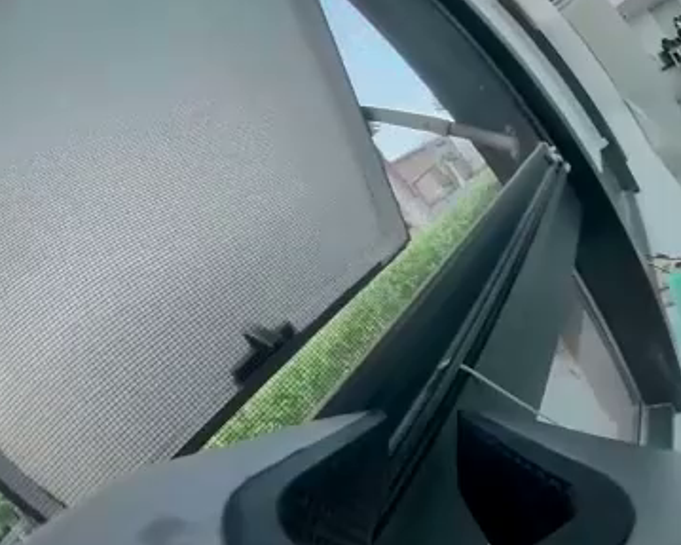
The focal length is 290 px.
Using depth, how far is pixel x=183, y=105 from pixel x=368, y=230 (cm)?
39.7

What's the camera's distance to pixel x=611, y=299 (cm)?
39.2

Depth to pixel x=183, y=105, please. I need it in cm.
38.3

